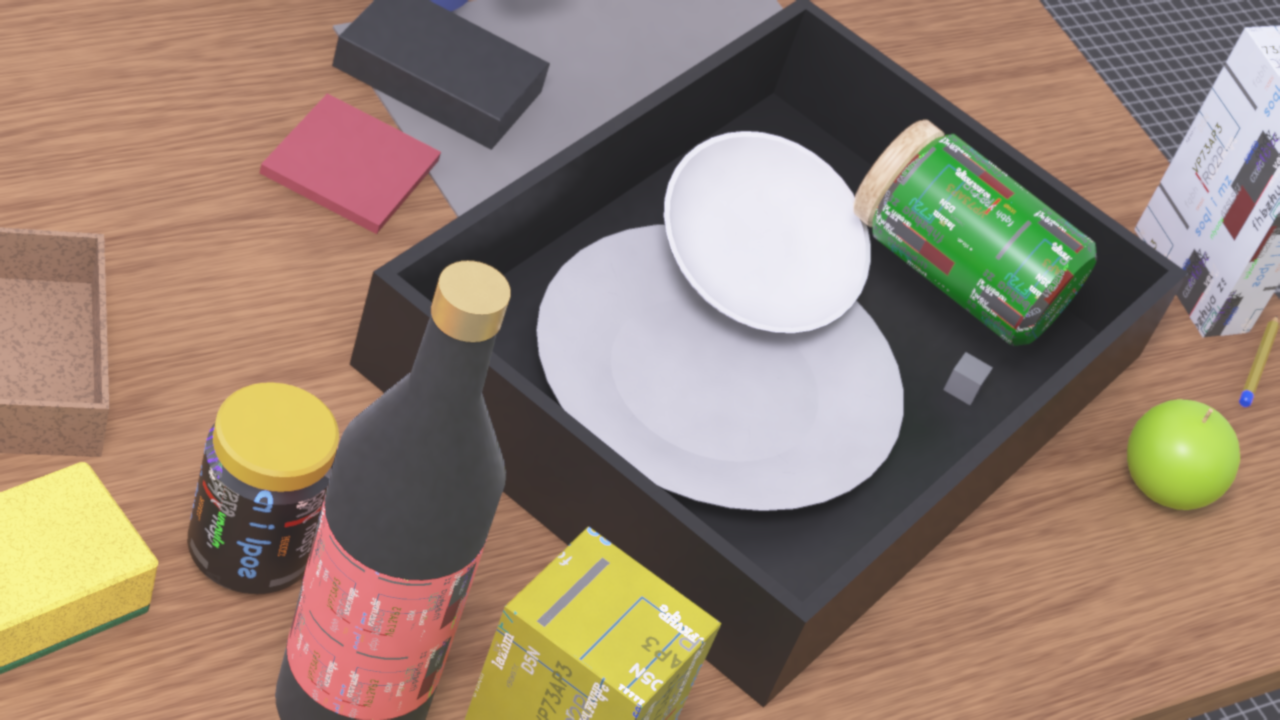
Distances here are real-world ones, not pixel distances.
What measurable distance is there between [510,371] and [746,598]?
17.3cm

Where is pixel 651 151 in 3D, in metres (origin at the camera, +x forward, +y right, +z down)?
(1.569, 0.007, -0.126)

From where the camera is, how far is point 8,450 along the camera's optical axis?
133.1cm

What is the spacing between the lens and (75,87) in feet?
5.006

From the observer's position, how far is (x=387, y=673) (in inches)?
47.40

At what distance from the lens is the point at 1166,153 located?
127.08 inches

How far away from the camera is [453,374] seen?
1088 mm

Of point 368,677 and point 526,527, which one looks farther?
point 526,527

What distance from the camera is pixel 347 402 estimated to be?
141.5 cm

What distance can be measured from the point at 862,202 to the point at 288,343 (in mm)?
343

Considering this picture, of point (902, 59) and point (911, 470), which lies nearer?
point (911, 470)

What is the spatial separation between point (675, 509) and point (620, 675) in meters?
0.155

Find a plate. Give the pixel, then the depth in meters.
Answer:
(714, 382), 1.483 meters

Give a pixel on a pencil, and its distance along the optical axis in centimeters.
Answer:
(1259, 363), 161.7 centimeters

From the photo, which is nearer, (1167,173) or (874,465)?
(874,465)

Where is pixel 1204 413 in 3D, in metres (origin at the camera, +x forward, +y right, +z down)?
(1.495, 0.326, 0.031)

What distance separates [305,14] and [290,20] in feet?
0.040

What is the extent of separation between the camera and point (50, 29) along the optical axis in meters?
1.554

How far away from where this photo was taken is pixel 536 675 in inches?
47.48
